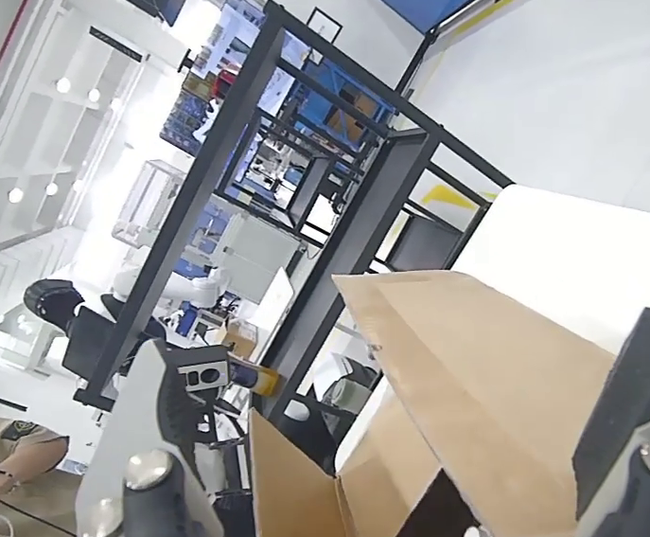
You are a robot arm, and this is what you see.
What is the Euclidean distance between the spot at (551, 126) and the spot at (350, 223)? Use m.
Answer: 1.26
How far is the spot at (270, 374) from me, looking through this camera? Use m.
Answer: 1.04
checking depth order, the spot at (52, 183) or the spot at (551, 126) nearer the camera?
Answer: spot at (551, 126)
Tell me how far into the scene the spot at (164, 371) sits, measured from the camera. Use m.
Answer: 0.11
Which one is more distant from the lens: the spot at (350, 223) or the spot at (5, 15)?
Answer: spot at (5, 15)
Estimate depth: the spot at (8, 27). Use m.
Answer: 4.65
